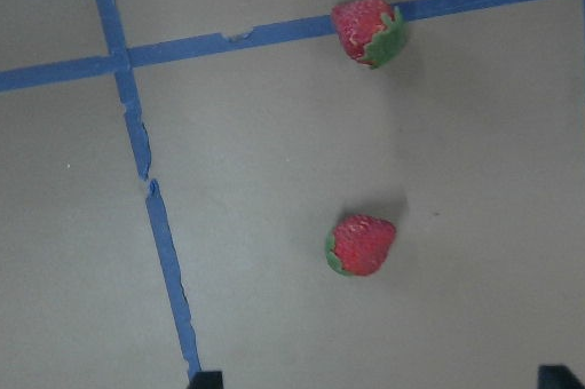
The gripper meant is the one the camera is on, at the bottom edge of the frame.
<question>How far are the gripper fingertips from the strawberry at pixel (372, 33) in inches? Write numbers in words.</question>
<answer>six inches</answer>
